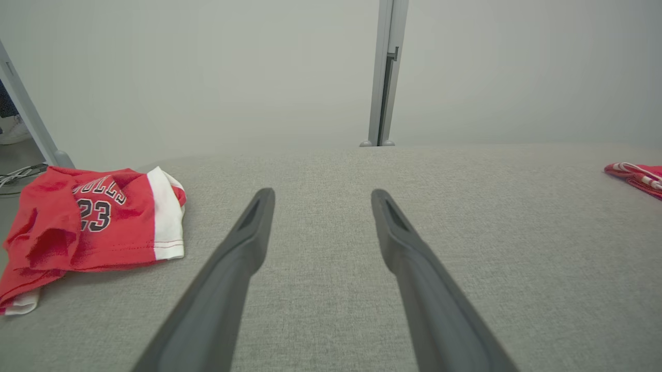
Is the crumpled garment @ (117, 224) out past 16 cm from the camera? yes
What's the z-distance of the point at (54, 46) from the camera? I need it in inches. 24.1
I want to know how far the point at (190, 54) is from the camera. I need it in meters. 0.637
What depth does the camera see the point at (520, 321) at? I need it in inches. 7.4
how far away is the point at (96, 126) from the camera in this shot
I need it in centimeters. 73.6
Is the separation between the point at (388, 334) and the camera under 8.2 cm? no
